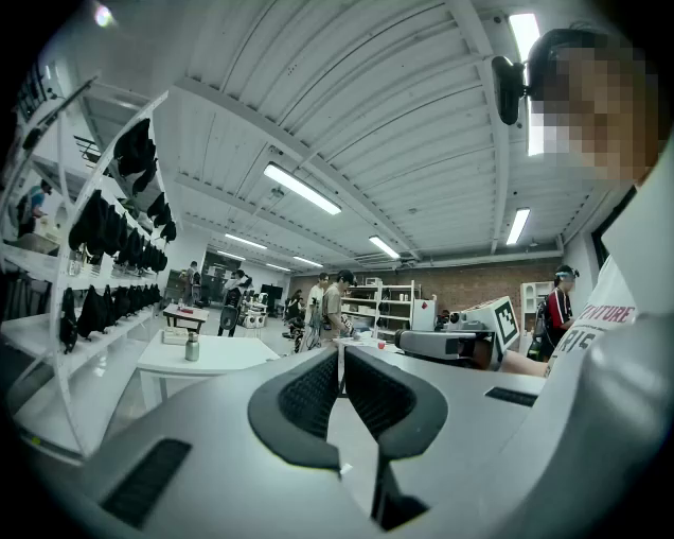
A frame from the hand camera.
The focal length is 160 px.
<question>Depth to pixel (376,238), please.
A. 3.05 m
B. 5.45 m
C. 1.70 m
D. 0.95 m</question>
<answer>A</answer>
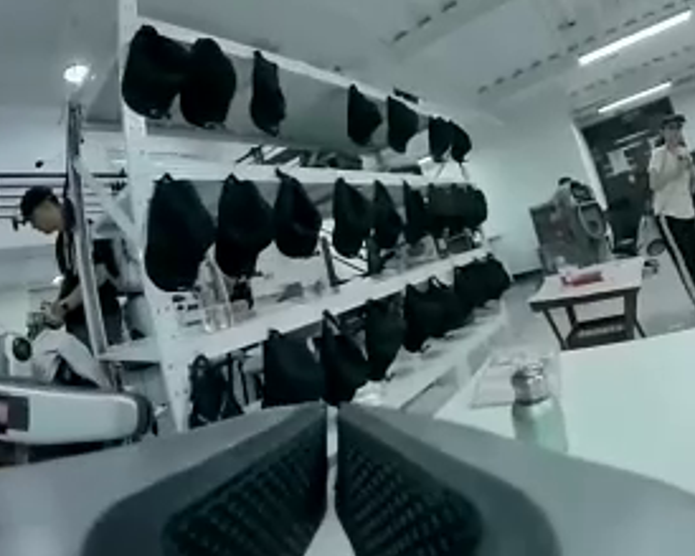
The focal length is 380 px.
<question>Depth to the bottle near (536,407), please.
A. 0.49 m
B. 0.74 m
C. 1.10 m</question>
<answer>A</answer>
